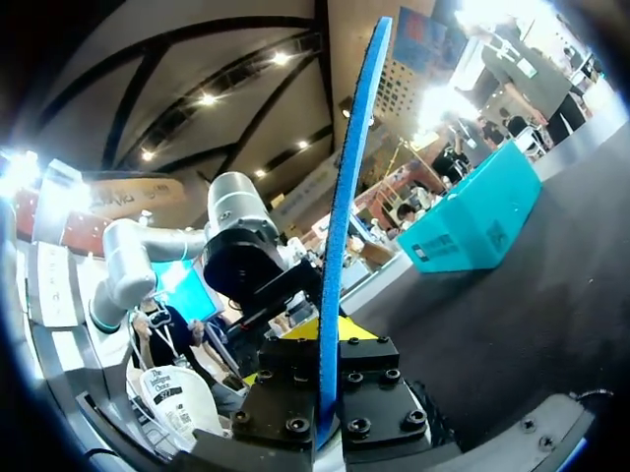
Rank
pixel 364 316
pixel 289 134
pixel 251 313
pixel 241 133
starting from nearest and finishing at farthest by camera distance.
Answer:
1. pixel 251 313
2. pixel 364 316
3. pixel 241 133
4. pixel 289 134

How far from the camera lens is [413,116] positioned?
4955 millimetres

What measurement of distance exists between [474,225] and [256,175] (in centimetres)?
690.6

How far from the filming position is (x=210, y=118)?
3734mm

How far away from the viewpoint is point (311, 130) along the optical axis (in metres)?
6.253

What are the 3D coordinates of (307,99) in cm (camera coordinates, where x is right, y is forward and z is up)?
(-64.6, 509.4, 423.1)

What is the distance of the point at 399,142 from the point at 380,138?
0.649 m

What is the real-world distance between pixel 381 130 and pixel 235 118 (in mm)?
4494

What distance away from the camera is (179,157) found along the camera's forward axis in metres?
3.930

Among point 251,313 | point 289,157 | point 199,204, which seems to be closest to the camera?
point 251,313

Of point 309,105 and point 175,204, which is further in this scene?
point 309,105

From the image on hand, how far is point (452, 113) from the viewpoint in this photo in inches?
158.25

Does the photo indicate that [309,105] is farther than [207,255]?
Yes

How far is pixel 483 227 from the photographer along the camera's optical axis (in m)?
0.269

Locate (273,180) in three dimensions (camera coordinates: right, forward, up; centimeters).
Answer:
(-196.7, 686.0, 215.4)

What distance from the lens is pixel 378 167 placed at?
6618 mm

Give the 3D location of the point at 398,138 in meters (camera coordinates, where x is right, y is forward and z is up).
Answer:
(2.210, 5.802, 3.333)

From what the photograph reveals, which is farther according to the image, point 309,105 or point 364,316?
point 309,105

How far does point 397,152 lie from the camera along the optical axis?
604.0cm

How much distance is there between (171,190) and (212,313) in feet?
14.398

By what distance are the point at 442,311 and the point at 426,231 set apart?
0.191 metres

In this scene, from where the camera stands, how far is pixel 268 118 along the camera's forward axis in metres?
4.877

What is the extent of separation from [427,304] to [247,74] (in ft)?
17.856
